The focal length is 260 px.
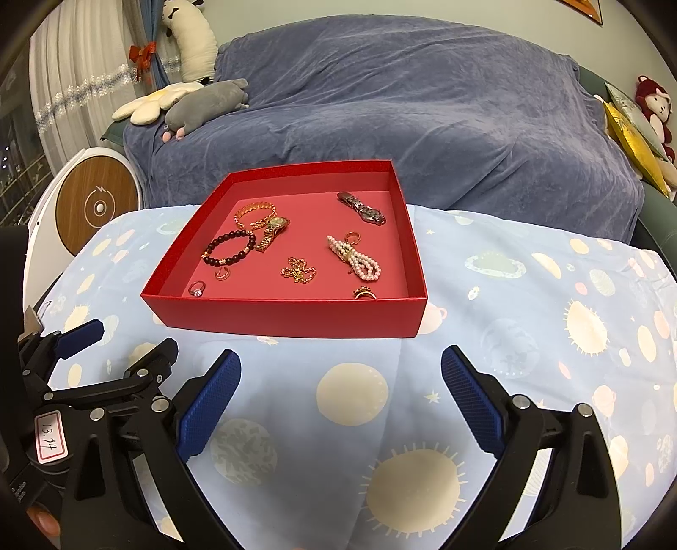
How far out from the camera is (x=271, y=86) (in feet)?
3.393

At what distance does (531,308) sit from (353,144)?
660 mm

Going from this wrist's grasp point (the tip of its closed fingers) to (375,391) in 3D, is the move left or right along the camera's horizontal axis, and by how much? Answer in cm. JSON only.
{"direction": "right", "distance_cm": 2.5}

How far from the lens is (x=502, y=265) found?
23.6 centimetres

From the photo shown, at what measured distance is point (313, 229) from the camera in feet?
1.012

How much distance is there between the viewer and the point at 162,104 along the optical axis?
2.643ft

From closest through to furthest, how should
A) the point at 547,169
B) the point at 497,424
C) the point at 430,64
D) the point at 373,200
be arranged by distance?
the point at 497,424 < the point at 373,200 < the point at 547,169 < the point at 430,64

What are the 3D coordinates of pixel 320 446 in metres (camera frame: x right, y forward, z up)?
(-0.012, 0.145, -0.114)

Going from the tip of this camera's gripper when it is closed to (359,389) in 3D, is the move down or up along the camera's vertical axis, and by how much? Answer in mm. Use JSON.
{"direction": "down", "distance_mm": 46}

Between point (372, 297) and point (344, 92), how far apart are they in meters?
1.021

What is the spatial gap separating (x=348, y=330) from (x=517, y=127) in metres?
0.935

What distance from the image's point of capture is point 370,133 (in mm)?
670

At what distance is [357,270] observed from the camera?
9.54 inches

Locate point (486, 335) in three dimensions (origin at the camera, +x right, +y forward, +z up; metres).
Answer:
(0.122, 0.186, -0.051)

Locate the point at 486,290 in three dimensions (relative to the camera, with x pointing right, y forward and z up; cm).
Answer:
(13.7, 21.5, -1.5)

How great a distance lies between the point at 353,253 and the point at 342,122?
619 millimetres

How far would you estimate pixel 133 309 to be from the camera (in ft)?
0.781

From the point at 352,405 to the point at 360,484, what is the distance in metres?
0.058

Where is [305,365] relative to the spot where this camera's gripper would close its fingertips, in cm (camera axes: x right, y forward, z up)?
(-2.7, 6.1, -3.3)

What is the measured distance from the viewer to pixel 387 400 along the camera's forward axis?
0.165m

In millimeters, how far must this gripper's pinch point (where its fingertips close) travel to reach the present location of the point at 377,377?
68

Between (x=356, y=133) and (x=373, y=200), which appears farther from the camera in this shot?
(x=356, y=133)

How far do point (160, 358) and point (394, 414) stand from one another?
0.510 feet

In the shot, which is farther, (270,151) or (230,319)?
(270,151)

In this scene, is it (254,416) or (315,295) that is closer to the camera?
(254,416)

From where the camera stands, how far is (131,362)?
189 mm

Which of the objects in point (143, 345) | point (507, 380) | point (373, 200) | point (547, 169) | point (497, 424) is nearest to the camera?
point (497, 424)
